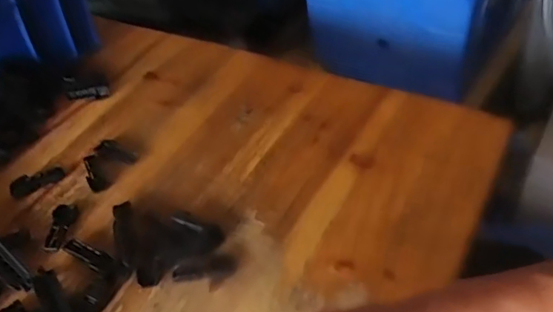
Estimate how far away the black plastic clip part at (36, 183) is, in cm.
54.5
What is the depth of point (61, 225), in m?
0.494
